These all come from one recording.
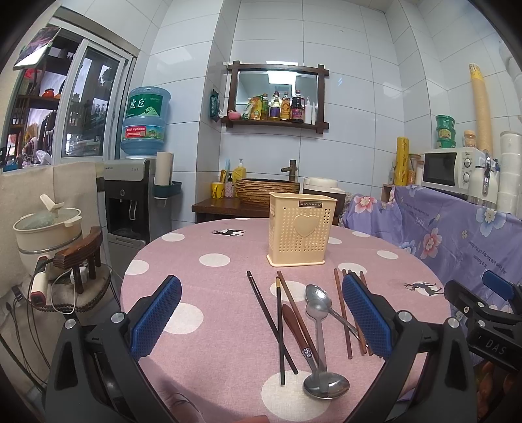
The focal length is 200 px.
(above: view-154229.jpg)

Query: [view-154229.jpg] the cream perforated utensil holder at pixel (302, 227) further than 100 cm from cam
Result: No
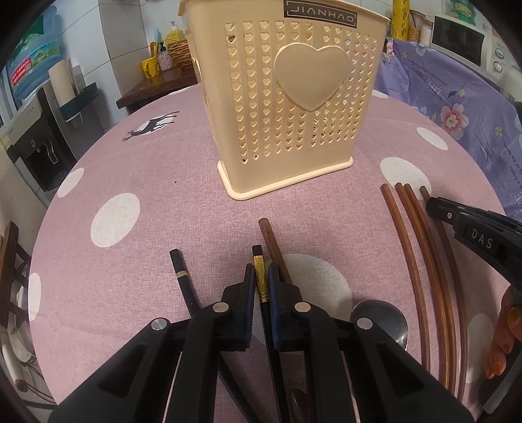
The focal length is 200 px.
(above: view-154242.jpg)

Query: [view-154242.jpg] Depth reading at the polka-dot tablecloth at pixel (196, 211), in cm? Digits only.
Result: 16.3
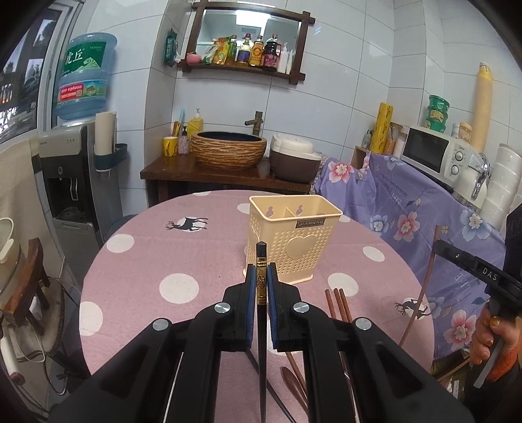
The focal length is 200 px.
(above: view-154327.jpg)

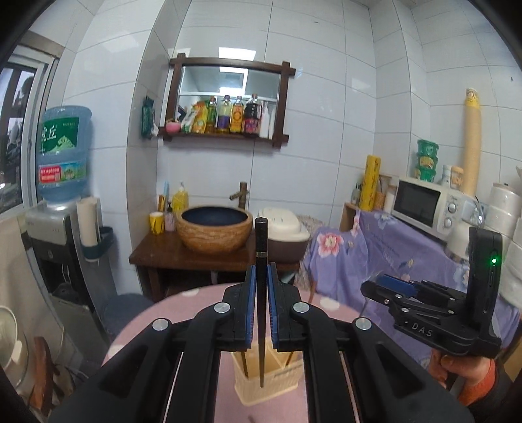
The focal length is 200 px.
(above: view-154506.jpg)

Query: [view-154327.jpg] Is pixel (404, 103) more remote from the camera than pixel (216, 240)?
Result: Yes
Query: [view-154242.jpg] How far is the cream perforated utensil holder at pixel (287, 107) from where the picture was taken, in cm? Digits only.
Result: 11.4
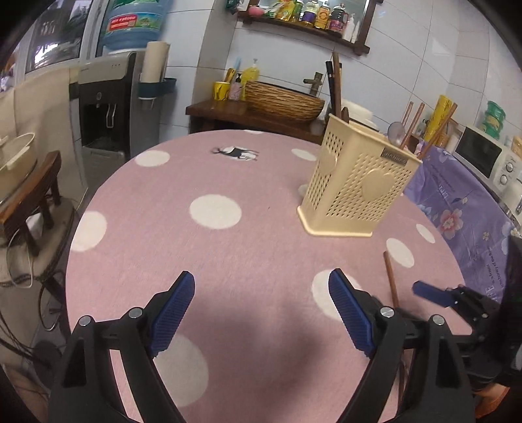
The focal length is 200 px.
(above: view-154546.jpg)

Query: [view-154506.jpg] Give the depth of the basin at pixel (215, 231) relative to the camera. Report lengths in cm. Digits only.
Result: 81.0
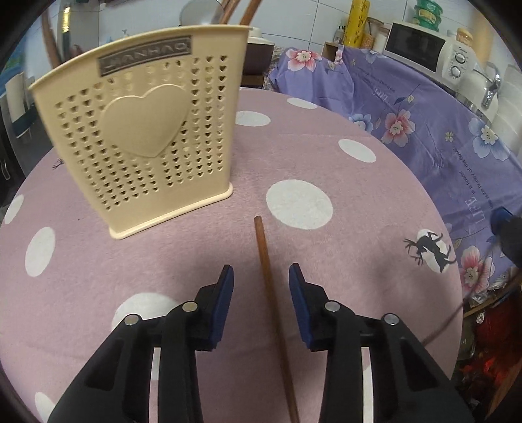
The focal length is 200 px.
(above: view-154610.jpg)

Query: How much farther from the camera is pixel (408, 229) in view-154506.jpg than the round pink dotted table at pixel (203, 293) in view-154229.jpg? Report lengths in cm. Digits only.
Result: 50.5
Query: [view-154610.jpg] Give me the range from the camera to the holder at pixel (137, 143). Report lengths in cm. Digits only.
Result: 10.3
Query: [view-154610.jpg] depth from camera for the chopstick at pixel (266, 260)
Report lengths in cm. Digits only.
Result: 15.6
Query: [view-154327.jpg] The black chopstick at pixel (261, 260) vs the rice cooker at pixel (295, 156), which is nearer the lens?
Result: black chopstick
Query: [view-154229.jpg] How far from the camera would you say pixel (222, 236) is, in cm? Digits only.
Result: 59.8
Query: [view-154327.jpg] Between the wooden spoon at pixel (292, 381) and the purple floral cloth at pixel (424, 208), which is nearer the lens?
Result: wooden spoon
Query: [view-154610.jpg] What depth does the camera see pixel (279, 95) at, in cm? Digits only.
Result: 42.2
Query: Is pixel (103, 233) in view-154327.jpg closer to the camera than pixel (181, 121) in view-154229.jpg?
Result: Yes
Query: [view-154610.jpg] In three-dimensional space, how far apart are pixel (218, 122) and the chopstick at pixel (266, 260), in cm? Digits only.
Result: 11.1
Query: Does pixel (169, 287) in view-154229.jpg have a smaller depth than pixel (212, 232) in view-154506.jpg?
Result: Yes
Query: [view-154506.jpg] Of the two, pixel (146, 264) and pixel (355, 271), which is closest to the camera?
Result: pixel (146, 264)
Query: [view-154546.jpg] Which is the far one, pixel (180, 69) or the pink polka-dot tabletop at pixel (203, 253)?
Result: pixel (180, 69)
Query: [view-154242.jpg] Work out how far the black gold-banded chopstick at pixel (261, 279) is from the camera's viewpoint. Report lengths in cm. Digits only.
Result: 11.5
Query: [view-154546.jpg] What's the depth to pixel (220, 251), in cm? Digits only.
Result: 21.7
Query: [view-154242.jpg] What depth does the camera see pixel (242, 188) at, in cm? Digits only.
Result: 16.1
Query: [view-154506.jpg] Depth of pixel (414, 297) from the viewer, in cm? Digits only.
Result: 16.5
